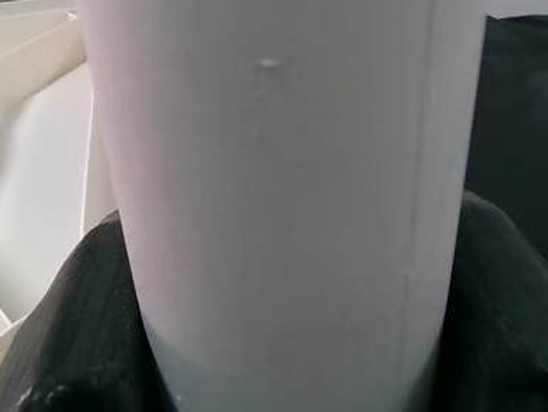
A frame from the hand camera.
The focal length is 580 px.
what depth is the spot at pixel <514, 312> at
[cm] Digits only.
6.1
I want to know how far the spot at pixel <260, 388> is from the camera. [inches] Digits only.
2.4
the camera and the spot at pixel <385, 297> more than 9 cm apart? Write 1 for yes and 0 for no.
0
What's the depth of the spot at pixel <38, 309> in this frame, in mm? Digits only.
65
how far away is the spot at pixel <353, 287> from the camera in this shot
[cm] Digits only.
5.6
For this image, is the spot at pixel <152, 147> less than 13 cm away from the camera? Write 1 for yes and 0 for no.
1
